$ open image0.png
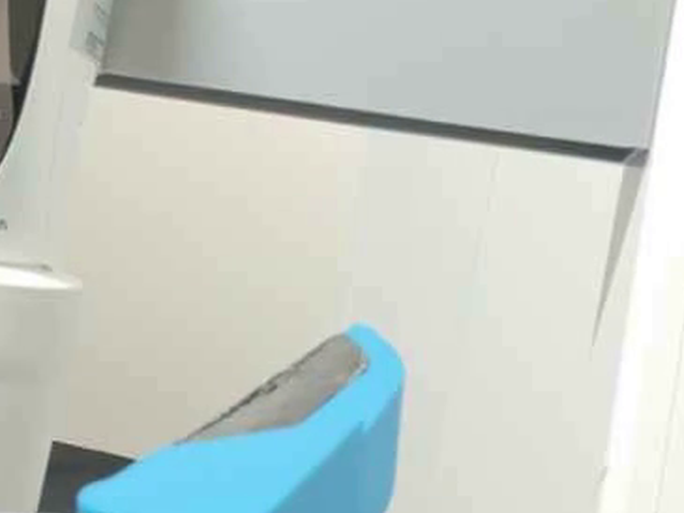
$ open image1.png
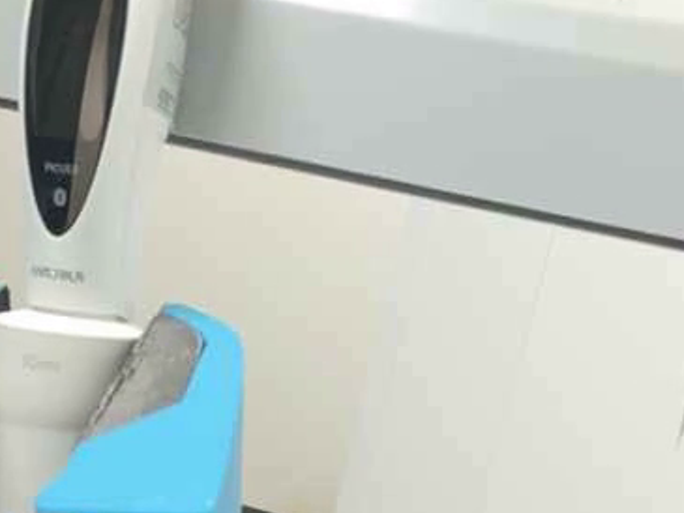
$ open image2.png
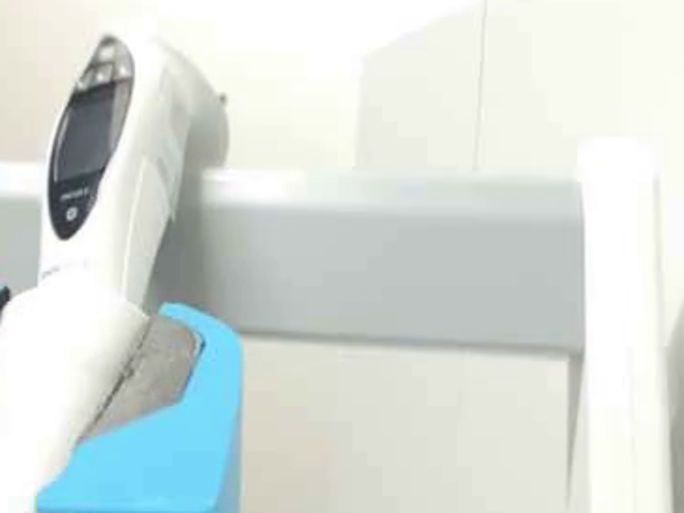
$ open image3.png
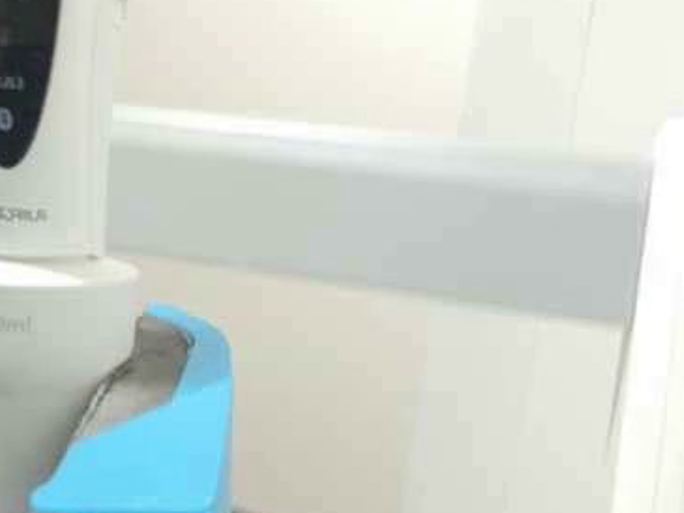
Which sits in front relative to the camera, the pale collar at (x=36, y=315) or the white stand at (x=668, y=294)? the pale collar
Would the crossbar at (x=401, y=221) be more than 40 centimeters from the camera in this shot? no
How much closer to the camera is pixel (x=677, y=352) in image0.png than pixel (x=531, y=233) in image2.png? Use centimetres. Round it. 7 centimeters
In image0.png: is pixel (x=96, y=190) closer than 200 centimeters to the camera yes
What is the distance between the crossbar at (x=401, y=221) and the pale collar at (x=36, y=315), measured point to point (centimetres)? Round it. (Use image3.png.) 17 centimeters
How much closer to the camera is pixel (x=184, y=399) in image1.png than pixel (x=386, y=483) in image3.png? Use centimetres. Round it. 97 centimeters
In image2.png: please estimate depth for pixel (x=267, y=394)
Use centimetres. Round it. 102 centimeters
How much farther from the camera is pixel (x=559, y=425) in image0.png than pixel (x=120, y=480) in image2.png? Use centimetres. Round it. 20 centimeters
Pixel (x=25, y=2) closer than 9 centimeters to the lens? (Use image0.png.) no
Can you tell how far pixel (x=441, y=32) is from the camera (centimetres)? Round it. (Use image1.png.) 20 centimeters
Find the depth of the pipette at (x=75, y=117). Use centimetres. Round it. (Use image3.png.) 10 centimeters
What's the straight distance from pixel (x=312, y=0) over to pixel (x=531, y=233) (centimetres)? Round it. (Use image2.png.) 86 centimeters
